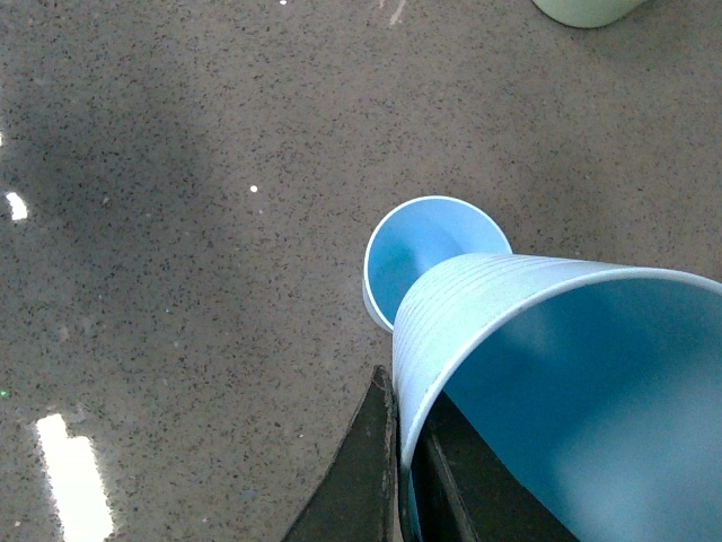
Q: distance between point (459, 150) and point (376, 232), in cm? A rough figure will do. About 14 centimetres
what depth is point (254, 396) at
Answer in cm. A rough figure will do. About 27 centimetres
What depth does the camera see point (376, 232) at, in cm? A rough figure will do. About 22 centimetres
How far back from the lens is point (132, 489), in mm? About 255 millimetres
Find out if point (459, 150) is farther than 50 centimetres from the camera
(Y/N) N
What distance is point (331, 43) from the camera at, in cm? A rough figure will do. About 32 centimetres
